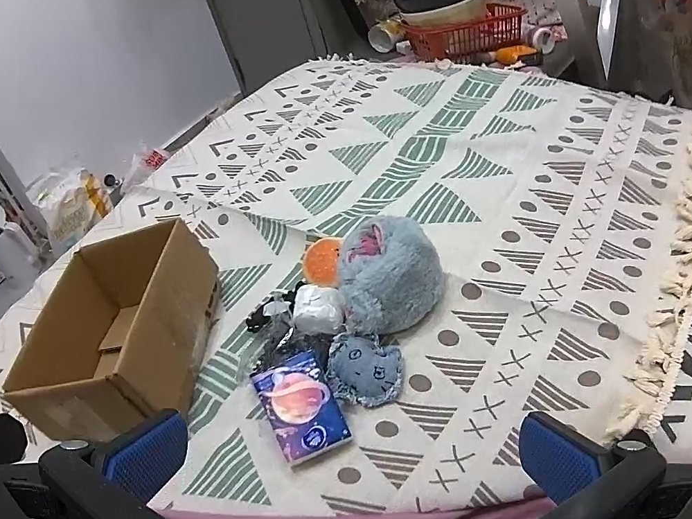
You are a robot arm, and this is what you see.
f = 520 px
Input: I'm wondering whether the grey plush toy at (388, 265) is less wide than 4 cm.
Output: nope
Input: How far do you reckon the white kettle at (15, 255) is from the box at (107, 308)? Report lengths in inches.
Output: 47.4 in
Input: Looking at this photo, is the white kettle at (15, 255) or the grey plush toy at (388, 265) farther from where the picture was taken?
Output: The farther one is the white kettle.
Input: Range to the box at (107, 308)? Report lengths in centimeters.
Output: It's about 55.4 cm away.
